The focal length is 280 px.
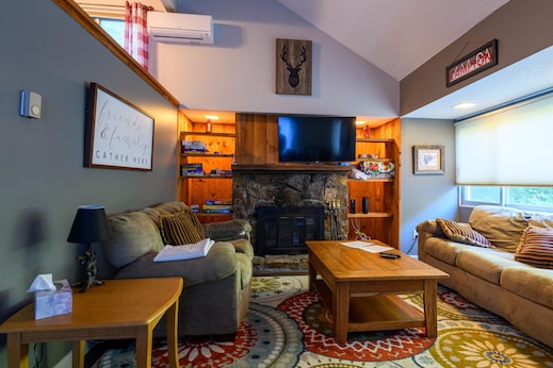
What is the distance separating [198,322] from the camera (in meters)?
1.97

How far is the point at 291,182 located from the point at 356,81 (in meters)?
1.77

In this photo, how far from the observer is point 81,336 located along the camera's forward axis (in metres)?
1.22

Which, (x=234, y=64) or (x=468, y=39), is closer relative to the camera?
(x=468, y=39)

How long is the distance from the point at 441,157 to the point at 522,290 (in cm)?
258

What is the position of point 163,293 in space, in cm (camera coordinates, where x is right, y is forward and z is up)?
(-57, 151, -56)

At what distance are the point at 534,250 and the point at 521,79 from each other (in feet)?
5.20

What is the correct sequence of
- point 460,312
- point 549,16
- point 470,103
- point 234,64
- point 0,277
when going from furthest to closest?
1. point 234,64
2. point 470,103
3. point 460,312
4. point 549,16
5. point 0,277

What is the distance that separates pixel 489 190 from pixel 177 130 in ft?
14.4

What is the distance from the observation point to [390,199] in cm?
433

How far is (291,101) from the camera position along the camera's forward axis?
3985mm

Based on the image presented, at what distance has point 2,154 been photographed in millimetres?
1319

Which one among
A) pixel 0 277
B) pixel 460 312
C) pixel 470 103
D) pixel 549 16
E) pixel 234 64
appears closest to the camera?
pixel 0 277

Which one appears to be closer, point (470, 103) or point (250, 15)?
point (470, 103)

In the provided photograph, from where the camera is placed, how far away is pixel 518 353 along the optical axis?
1800mm

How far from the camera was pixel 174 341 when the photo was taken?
65.3 inches

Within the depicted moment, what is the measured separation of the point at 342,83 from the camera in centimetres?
405

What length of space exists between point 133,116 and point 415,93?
3.36 m

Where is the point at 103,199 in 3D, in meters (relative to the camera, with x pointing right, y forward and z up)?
(-1.23, 2.13, -0.11)

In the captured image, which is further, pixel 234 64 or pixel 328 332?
pixel 234 64

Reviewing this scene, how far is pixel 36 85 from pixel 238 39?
117 inches

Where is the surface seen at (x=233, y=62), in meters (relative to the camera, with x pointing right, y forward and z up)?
(-0.58, 3.93, 1.69)

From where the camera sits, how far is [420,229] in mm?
3347
